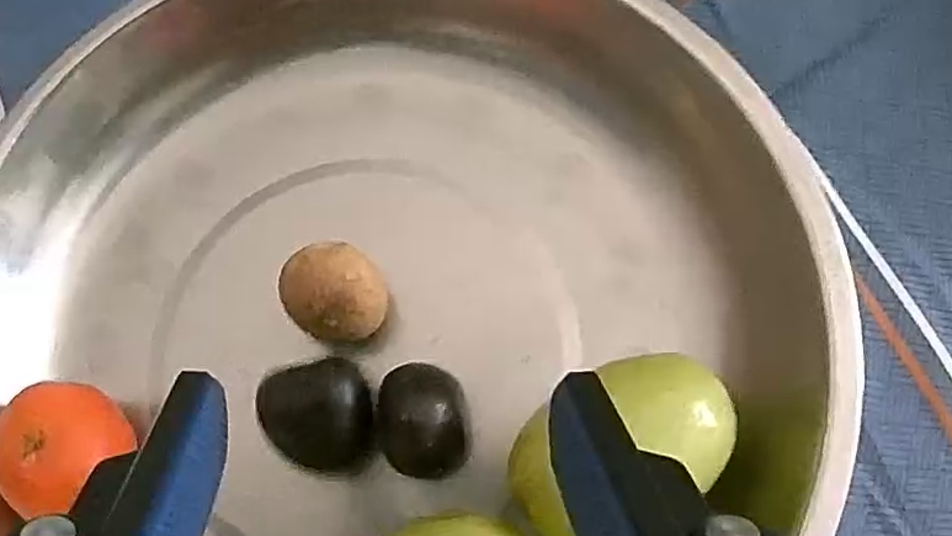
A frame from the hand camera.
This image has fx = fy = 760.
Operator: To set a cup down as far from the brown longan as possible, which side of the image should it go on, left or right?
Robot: right
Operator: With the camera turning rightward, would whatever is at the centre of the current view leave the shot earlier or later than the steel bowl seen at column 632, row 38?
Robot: earlier
